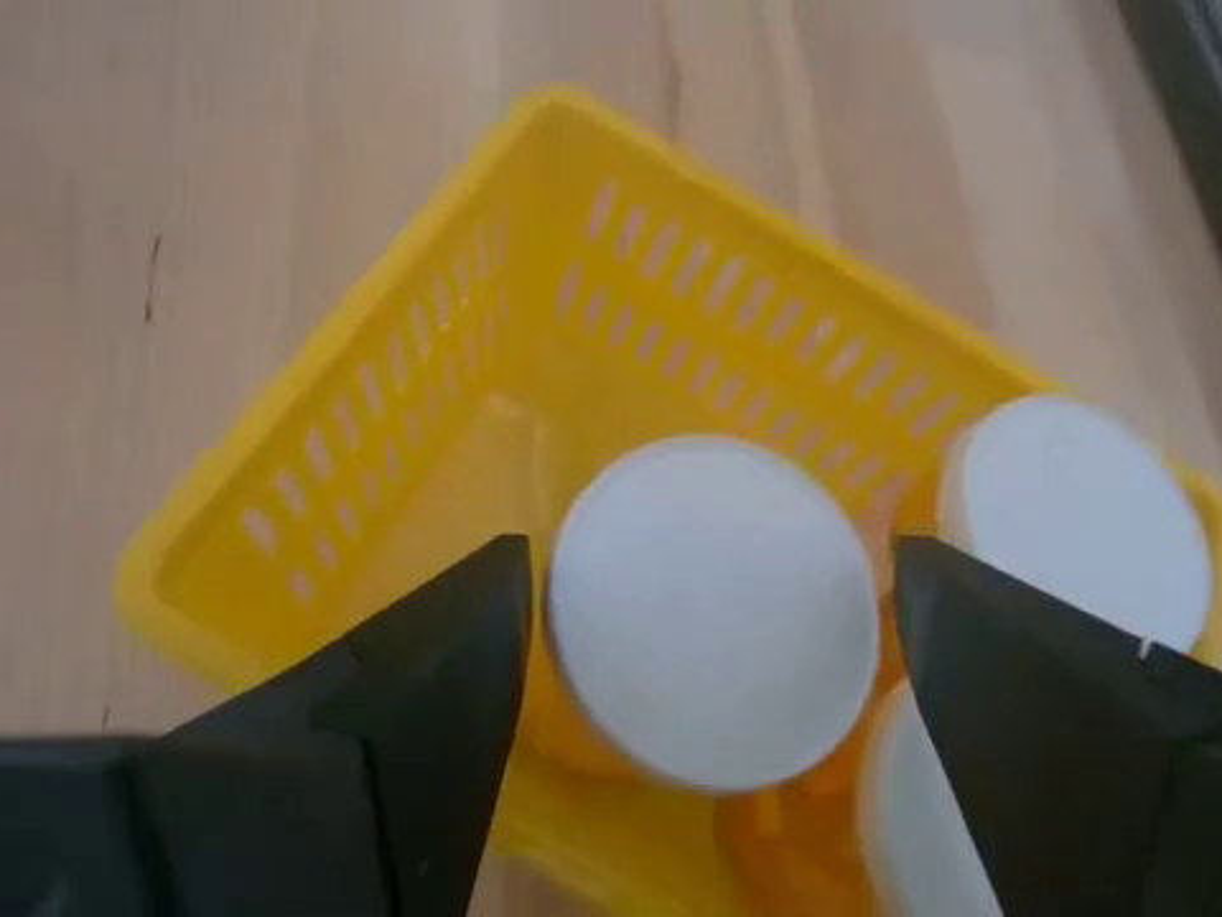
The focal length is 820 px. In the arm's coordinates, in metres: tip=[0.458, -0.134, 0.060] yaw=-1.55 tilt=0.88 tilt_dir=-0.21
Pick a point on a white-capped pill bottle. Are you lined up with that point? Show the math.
White-capped pill bottle: pixel (711, 612)
Spot straight below the gripper: (706, 595)
Offset right in the image ≈ -0.002 m
Offset up in the image ≈ -0.004 m
Image right, in the arm's axes = (cos(yaw), sin(yaw)) = (cos(-1.55), sin(-1.55)) = (0.021, -1.000)
Image up, in the arm's axes = (-sin(yaw), cos(yaw)) = (1.000, 0.021)
Move = offset right × image right + offset up × image up = -0.002 × (0.021, -1.000) + (-0.004) × (1.000, 0.021) = (-0.004, 0.002) m
Goal = tip + move = (0.458, -0.134) + (-0.004, 0.002) = (0.454, -0.132) m
Length of the move = √((-0.004)² + 0.002²) = 0.004 m
Lined up (within 0.02 m)? 0.004 < 0.02, so yes
